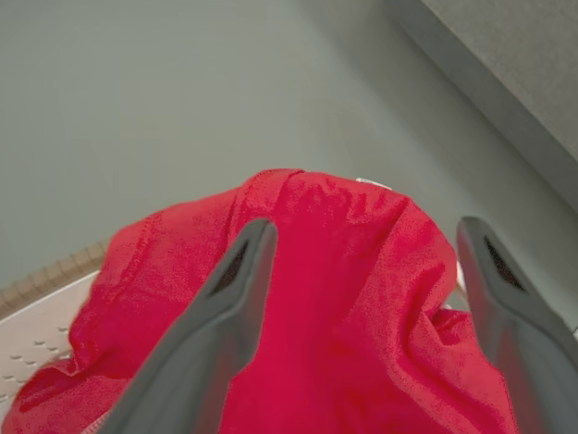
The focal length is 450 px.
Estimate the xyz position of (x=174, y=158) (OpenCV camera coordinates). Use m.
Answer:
(-0.103, -0.054, 0.434)

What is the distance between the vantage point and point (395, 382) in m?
0.177

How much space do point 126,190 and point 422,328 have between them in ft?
1.040

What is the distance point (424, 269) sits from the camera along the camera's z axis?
0.188 m

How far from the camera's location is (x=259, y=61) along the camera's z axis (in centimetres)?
48.9

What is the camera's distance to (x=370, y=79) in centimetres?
49.1

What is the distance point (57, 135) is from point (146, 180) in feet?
0.298

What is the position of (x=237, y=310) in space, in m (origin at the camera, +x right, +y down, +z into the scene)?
(-0.009, 0.016, 0.084)

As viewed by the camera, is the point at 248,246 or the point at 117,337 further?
the point at 117,337

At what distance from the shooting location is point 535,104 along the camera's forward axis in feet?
1.043

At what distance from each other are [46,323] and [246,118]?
264mm

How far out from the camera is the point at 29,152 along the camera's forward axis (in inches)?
16.70

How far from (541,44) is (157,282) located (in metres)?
0.290

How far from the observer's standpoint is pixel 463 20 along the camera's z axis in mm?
335

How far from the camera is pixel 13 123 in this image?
43.4cm

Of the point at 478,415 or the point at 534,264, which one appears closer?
the point at 478,415

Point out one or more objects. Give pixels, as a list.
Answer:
- red cloth [338, 325]

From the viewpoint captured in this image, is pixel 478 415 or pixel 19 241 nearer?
pixel 478 415
